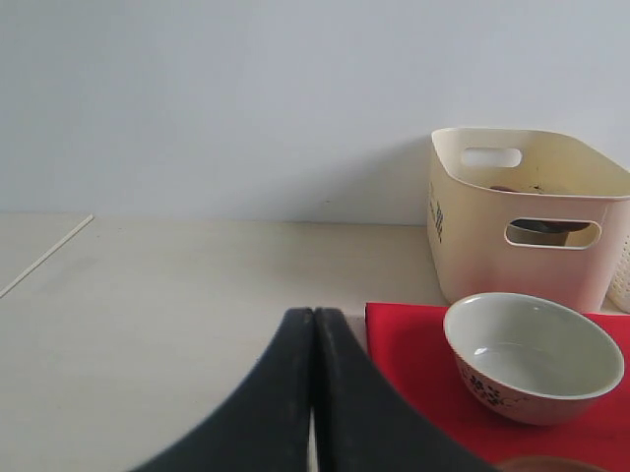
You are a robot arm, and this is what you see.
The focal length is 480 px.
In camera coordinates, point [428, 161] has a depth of 65.6 centimeters.
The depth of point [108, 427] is 37.4 centimeters.
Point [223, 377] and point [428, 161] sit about 39.4 centimeters from each other.
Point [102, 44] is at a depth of 62.6 centimeters.
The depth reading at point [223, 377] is 42.0 centimeters.
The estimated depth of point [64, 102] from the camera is 65.9 centimeters.
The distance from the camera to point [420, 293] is 54.0 centimeters.
